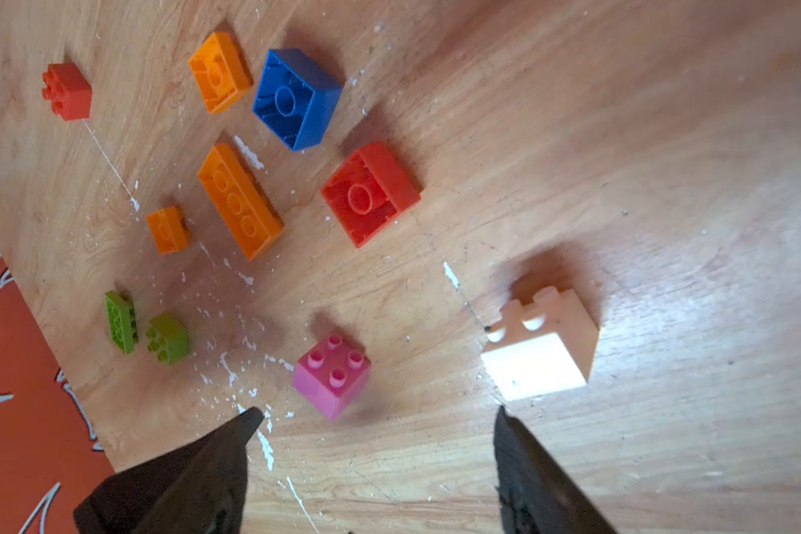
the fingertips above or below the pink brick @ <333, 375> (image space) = below
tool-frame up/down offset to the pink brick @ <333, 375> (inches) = 3.5 down
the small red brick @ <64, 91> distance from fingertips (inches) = 14.7
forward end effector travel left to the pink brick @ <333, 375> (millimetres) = 100
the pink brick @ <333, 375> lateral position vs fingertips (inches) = 0.9 left
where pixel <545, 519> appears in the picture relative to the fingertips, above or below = below
